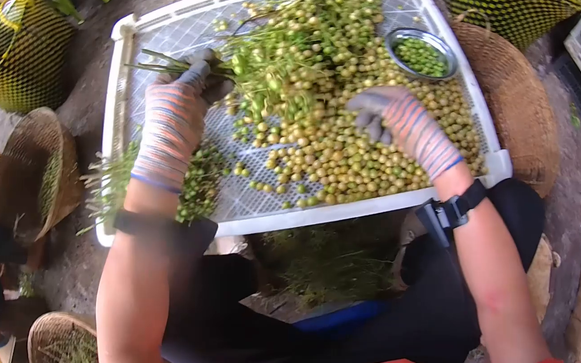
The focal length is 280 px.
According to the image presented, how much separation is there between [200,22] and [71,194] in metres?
0.76

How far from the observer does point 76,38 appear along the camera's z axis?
99.3 centimetres

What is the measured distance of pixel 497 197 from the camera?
11.37 inches

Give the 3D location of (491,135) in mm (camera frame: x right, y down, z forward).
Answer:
(399, -88, 430)

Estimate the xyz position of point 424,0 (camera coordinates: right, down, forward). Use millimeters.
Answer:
(337, -427, 497)

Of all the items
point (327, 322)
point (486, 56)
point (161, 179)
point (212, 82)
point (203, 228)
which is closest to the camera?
point (161, 179)

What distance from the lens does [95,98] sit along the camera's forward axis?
95.6 cm

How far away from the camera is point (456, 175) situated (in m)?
0.28

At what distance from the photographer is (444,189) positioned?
0.979ft

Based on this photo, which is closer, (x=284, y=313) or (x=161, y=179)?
(x=161, y=179)

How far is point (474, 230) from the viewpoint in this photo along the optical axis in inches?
10.59

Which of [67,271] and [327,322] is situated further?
[67,271]

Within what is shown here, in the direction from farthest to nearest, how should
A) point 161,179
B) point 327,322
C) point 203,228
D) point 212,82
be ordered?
point 327,322, point 212,82, point 203,228, point 161,179

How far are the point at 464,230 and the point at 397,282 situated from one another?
36.3cm

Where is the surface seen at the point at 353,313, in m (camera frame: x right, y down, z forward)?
(0.133, 0.265, 0.504)

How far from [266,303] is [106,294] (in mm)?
570

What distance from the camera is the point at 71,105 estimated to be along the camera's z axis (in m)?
0.96

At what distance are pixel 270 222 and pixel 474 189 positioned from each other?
307mm

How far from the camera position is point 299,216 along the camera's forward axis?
441 millimetres

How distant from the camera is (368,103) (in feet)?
1.09

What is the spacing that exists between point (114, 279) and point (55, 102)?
4.192ft

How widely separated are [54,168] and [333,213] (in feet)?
3.65

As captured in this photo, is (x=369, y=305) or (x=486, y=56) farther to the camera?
(x=486, y=56)
